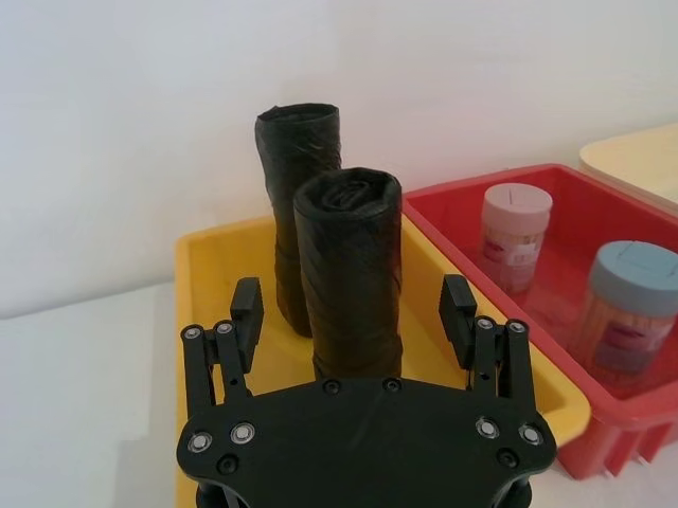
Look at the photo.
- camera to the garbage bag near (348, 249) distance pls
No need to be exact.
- Roughly 0.16 metres.
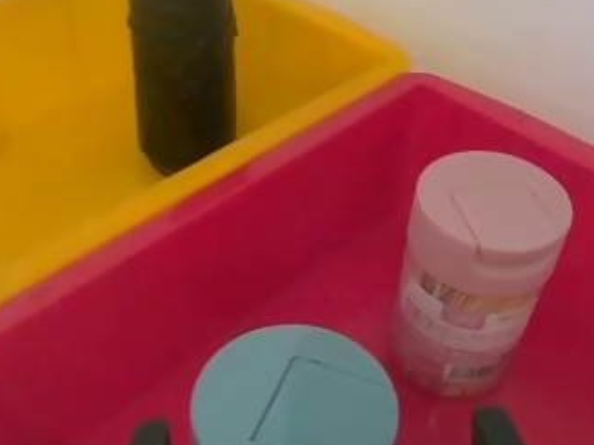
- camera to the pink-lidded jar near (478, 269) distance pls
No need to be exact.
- Roughly 0.21 metres.
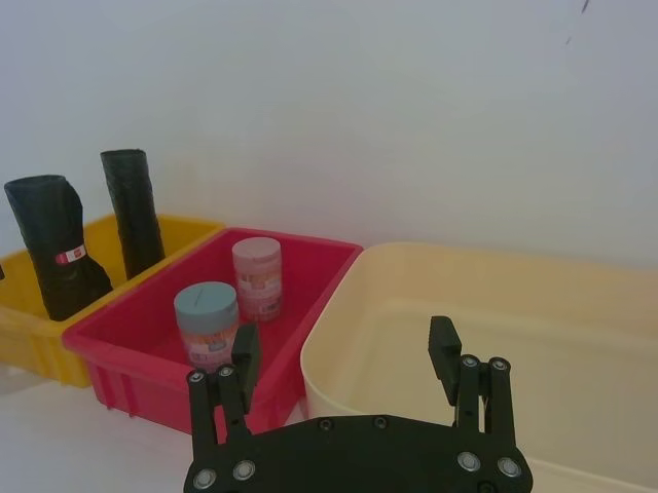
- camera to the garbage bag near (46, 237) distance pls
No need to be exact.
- Roughly 0.34 metres.
